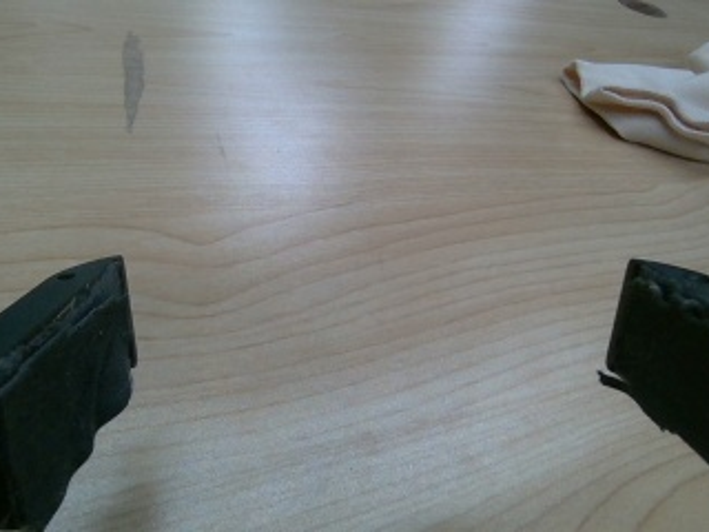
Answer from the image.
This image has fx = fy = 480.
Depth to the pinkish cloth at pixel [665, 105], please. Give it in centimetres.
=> The camera sees the pinkish cloth at pixel [665, 105] at a depth of 26.3 cm.
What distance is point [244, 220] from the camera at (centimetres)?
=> The z-distance from the camera to point [244, 220] is 16.7 cm.
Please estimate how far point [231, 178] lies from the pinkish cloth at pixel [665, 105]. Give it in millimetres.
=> The actual distance between point [231, 178] and the pinkish cloth at pixel [665, 105] is close to 232 mm.
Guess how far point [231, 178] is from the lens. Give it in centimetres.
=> The depth of point [231, 178] is 18.0 cm.
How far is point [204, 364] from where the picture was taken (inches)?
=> The z-distance from the camera to point [204, 364] is 5.0 in.
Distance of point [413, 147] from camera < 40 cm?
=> yep
